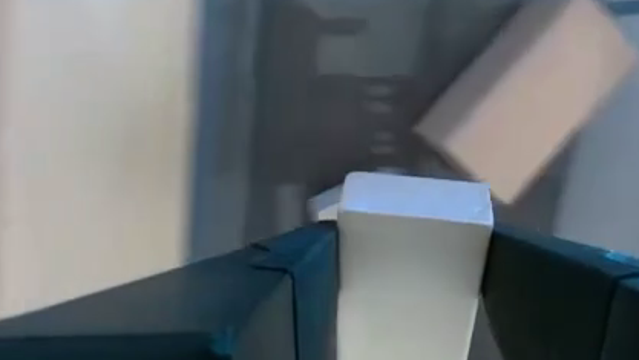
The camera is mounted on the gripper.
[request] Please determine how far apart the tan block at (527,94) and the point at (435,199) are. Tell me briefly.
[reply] Just about 2.5 inches.
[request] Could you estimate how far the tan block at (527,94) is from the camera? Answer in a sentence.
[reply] The camera is 5.5 inches from the tan block at (527,94).
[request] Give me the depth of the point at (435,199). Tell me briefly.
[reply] Approximately 3.8 inches.
